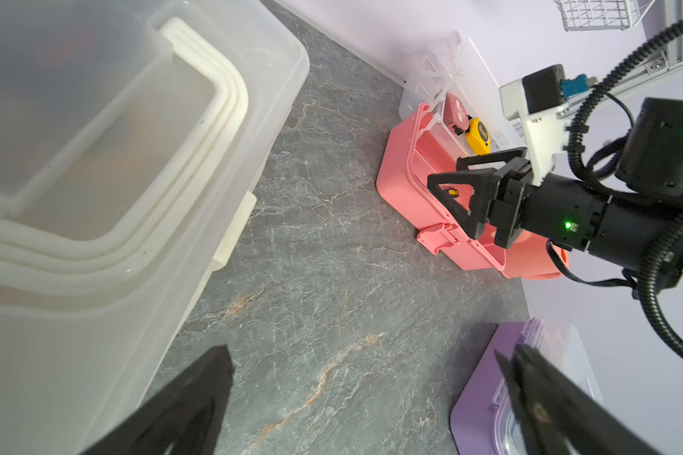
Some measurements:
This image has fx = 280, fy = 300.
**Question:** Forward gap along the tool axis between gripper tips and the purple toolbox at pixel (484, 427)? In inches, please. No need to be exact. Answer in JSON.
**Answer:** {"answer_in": 5}

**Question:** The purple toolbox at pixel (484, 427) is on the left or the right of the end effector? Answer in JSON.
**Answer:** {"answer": "right"}

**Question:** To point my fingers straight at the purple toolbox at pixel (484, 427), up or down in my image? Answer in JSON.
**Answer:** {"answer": "down"}

